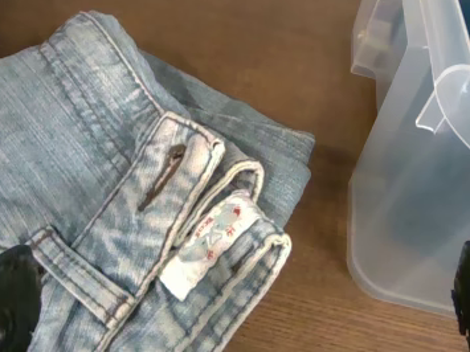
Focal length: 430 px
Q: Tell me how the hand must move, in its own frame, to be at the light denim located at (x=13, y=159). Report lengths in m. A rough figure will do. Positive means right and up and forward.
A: (-0.10, -0.03, 0.09)
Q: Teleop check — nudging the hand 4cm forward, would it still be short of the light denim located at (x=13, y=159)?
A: yes
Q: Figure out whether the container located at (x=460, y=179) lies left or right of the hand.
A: right
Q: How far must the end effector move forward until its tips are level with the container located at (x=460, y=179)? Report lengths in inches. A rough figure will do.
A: 2
